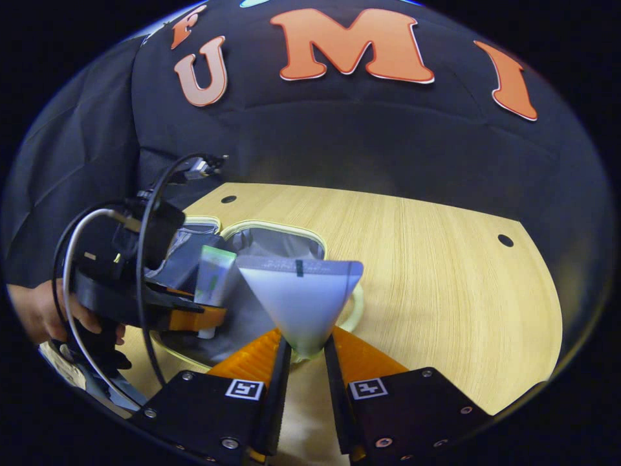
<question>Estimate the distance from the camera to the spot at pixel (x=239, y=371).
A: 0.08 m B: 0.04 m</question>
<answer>A</answer>
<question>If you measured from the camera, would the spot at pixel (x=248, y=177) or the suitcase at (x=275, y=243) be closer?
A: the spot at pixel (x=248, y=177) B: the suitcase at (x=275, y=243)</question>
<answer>B</answer>
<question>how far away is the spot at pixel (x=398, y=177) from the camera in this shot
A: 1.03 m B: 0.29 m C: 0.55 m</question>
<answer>C</answer>
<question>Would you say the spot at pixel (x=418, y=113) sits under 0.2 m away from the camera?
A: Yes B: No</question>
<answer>B</answer>
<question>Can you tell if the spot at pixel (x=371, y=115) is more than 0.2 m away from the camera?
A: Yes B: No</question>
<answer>A</answer>
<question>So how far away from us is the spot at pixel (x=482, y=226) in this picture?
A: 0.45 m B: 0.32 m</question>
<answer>A</answer>
